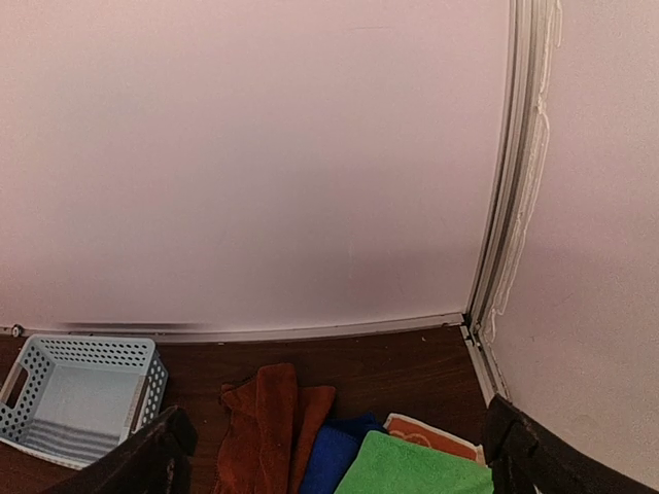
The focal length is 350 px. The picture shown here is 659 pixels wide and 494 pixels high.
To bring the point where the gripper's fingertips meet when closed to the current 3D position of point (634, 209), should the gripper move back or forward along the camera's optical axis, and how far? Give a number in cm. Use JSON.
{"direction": "forward", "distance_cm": 11.1}

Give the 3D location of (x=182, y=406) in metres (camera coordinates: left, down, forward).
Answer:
(0.226, 0.240, 0.449)

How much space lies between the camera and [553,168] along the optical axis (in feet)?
1.036

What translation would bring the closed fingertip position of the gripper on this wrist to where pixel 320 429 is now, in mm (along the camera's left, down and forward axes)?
(18, 161, 277)

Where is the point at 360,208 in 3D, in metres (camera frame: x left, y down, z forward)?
(-0.033, -0.046, 0.438)

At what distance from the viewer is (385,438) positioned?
12.57 inches

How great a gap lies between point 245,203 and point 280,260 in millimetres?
100

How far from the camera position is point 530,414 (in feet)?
1.248

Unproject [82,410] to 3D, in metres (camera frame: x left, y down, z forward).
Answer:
(0.413, 0.271, 0.424)

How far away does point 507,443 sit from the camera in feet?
0.262

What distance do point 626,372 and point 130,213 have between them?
595mm

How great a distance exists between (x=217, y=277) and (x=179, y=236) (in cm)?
8.6

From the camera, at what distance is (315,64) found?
1.086 ft

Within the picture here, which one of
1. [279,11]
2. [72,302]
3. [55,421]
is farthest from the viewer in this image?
[72,302]

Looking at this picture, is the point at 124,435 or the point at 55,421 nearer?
the point at 124,435

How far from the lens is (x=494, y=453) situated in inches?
3.45

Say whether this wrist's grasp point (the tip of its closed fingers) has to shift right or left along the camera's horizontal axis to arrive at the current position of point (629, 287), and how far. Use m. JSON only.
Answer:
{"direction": "right", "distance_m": 0.241}

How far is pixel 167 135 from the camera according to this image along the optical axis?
0.368 m

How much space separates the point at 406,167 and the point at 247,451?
15.58 inches

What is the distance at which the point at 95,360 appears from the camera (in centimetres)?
48.4

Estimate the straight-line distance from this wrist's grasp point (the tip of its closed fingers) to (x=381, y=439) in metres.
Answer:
0.275

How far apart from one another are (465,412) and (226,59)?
0.523 m

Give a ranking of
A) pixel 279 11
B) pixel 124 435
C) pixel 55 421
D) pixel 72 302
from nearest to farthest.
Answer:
pixel 279 11 < pixel 124 435 < pixel 55 421 < pixel 72 302

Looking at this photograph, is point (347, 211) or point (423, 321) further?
point (423, 321)

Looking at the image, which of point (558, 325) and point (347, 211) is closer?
point (558, 325)

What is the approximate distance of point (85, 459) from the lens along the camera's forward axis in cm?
35.8

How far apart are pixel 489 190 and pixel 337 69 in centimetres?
24.8
